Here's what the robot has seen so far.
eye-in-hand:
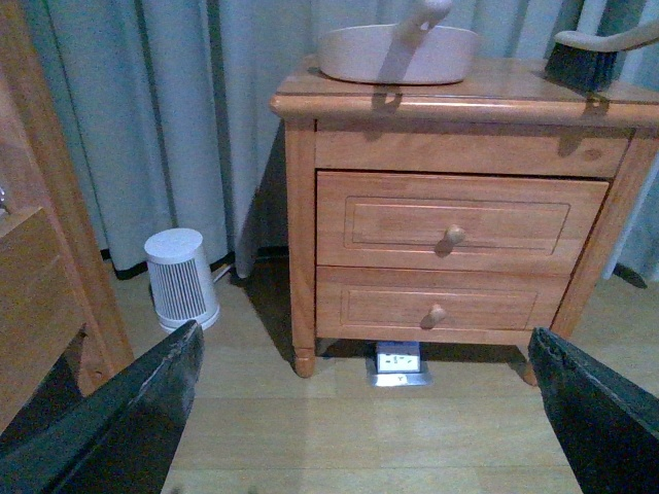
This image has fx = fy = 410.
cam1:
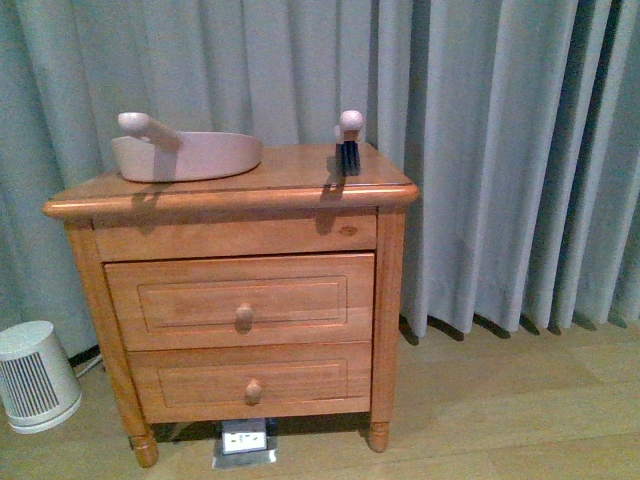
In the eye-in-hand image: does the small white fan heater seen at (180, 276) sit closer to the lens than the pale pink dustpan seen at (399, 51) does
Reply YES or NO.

NO.

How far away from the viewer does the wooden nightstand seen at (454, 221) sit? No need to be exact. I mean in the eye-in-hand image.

About 56 cm.

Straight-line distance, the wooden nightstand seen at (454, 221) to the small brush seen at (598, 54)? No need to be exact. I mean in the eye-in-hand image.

About 27 cm.

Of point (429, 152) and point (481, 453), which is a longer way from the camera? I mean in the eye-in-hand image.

Point (481, 453).

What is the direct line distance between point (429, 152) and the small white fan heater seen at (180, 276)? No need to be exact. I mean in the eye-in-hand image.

About 53 cm.

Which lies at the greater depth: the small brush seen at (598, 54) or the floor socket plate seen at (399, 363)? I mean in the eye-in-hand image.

The floor socket plate.

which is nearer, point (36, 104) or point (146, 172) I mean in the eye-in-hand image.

Point (36, 104).

